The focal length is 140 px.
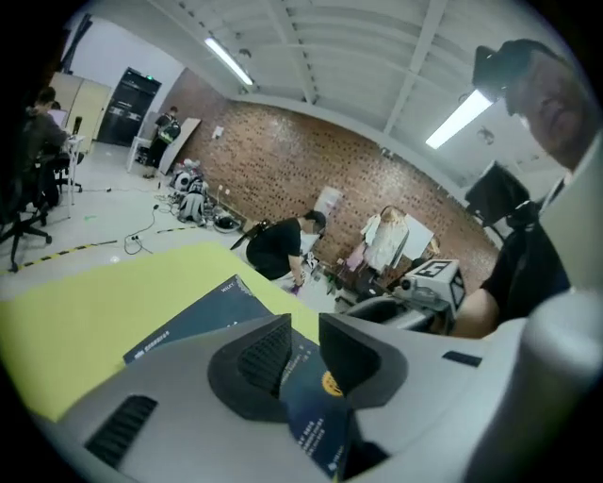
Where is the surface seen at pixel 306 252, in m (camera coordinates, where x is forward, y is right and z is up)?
(2.253, 0.028, -0.133)

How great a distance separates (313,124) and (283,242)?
7.677ft

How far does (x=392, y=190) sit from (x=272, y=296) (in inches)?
97.52

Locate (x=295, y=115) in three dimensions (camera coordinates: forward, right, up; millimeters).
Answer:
(2172, -182, 2442)

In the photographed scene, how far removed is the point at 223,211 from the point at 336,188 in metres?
2.209

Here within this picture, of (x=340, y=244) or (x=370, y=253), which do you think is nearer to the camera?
(x=370, y=253)

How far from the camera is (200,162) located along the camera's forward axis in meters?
2.824

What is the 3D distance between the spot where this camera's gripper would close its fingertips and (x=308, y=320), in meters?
0.251

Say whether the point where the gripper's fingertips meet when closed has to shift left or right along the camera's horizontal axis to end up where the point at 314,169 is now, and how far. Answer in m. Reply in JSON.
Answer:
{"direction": "right", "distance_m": 0.151}

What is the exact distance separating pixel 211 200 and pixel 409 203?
13.020ft

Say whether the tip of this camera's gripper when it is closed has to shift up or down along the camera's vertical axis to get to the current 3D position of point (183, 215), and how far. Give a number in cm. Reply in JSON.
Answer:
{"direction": "up", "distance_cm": 43.8}

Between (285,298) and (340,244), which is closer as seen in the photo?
(285,298)

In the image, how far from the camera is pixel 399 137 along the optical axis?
1.826 meters

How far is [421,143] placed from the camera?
170.4 centimetres

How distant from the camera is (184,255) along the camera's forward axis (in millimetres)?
297

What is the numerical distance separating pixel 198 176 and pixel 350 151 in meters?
3.149

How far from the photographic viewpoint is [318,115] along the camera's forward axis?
81.53 inches

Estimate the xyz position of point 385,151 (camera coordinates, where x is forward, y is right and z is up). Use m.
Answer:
(1.941, 1.339, 1.538)

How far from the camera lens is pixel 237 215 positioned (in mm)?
2705

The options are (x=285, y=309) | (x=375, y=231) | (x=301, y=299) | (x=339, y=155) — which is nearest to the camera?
(x=285, y=309)

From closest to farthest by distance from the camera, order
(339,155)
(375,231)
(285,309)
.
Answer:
(285,309) < (375,231) < (339,155)

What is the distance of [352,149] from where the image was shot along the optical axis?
81.58 inches

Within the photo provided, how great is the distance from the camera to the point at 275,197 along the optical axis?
8.296 ft

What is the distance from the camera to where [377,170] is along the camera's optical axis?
2.038m

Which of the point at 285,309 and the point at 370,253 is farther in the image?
the point at 370,253

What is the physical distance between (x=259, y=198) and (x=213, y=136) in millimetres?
2214

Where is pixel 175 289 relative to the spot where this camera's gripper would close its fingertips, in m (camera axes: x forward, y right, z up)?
(0.103, -0.257, -0.034)
